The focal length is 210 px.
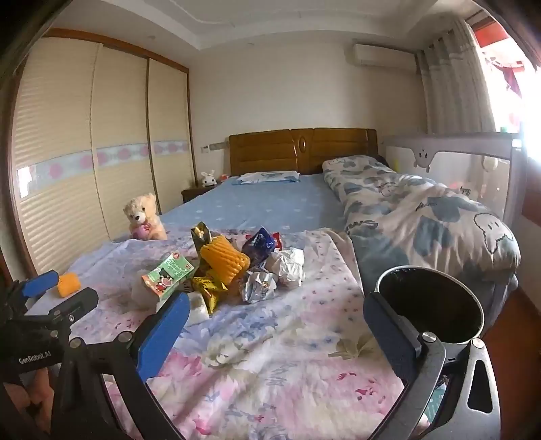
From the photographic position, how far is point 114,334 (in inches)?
9.21

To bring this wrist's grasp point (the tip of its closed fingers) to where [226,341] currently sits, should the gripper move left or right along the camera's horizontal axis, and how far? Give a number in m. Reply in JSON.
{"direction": "left", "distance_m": 0.066}

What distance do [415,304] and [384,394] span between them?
233 millimetres

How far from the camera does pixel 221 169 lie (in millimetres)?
2552

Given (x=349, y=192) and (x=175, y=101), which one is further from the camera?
(x=175, y=101)

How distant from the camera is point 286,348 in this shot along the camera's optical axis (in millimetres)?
226

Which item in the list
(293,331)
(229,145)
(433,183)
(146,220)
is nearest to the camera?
(293,331)

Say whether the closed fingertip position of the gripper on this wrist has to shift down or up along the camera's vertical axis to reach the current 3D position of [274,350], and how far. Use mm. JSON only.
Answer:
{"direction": "down", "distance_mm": 107}

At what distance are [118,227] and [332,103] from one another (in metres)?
2.574

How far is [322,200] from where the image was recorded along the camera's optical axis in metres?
1.223

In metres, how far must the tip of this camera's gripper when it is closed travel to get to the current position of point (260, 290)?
0.186

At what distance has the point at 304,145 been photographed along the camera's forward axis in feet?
7.308

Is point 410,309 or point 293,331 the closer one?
point 293,331

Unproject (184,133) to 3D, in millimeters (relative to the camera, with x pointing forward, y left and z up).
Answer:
(2313, 1184, 1282)

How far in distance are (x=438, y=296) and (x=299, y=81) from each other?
2.564 m

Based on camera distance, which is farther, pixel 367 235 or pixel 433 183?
pixel 433 183

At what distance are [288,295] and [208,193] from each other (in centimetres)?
159.1

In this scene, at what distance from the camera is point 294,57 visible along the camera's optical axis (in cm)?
187.9

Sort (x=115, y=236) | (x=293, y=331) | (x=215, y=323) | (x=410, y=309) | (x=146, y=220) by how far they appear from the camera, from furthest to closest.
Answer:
(x=115, y=236) → (x=146, y=220) → (x=410, y=309) → (x=215, y=323) → (x=293, y=331)

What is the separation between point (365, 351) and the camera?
20.2 cm

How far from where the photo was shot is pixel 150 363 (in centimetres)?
6.1

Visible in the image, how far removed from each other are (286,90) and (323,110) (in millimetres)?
499

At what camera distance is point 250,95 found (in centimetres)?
215.7

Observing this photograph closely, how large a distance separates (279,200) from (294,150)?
1.227 meters

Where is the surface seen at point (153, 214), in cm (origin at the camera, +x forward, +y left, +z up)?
(68.2, 45.4, 6.6)

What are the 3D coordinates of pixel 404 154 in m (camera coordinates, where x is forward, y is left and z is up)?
(1.465, -1.122, 0.669)

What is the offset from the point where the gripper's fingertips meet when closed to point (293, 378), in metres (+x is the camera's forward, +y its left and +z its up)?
(0.055, -0.019, -0.123)
